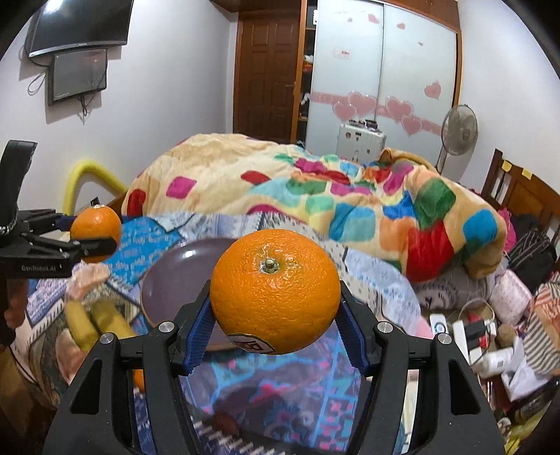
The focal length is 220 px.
Sliding the plate at (x=175, y=280) over to the yellow foam tube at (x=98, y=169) would move it in the image in this vertical direction: up.
The orange at (x=275, y=286) is placed, relative to the yellow foam tube, to the right in this shot.
The way the yellow foam tube must go, vertically in the frame, to land at the orange at (x=275, y=286) is down.
the depth move for the plate at (x=175, y=280) to reach the orange at (x=275, y=286), relative to the camera, is closer
